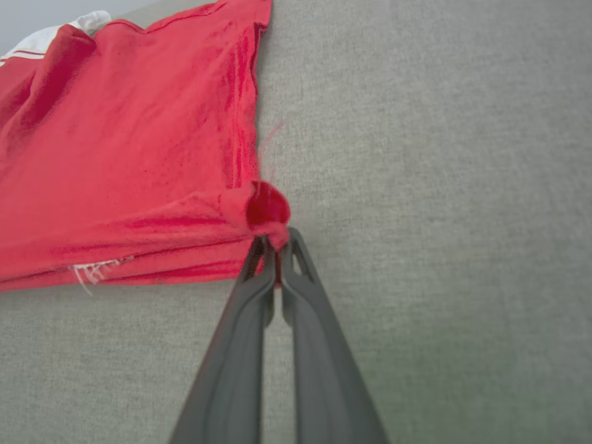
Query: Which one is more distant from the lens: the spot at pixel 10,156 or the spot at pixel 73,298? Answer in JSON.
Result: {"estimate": "spot at pixel 10,156"}
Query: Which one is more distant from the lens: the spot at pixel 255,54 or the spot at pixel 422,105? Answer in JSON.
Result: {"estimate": "spot at pixel 255,54"}
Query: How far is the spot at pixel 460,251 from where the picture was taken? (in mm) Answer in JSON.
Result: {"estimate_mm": 137}
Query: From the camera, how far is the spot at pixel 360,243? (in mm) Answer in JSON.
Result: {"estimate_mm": 146}
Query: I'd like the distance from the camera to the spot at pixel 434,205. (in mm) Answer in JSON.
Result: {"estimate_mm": 146}
